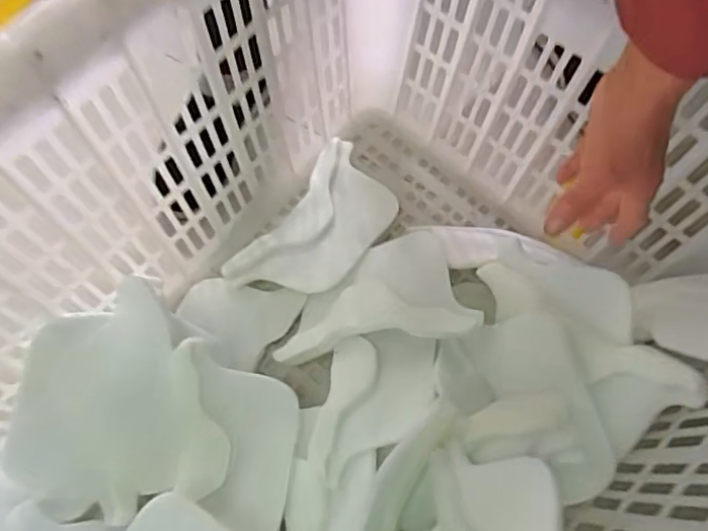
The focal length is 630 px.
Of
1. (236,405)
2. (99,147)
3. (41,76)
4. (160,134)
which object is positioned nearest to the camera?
(41,76)

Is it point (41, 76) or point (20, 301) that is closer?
point (41, 76)

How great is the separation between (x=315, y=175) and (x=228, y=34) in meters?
0.256

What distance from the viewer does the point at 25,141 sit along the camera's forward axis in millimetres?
460

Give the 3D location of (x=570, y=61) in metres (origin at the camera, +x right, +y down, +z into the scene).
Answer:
(0.209, -0.197, 0.606)

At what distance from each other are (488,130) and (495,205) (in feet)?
0.366

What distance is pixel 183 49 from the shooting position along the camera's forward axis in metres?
0.533

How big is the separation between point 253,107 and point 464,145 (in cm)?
28.2

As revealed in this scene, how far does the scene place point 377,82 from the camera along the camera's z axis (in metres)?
0.788

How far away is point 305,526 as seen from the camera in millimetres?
634

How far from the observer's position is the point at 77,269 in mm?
614

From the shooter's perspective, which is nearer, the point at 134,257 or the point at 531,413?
the point at 531,413

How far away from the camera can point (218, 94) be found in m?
0.610

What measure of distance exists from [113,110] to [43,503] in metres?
0.388

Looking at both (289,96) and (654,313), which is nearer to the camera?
(654,313)

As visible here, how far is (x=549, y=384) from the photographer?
1.905ft

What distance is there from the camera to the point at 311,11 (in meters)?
0.637

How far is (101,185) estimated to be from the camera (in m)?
0.564

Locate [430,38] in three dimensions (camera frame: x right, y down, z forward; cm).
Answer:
(8.6, -25.4, 70.2)

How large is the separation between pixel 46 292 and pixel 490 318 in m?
0.449

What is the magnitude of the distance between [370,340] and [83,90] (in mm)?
378

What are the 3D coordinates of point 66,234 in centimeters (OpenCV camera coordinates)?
(-26.1, -2.8, 56.9)

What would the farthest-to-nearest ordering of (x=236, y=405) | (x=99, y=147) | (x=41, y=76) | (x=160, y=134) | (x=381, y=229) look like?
(x=381, y=229)
(x=236, y=405)
(x=160, y=134)
(x=99, y=147)
(x=41, y=76)
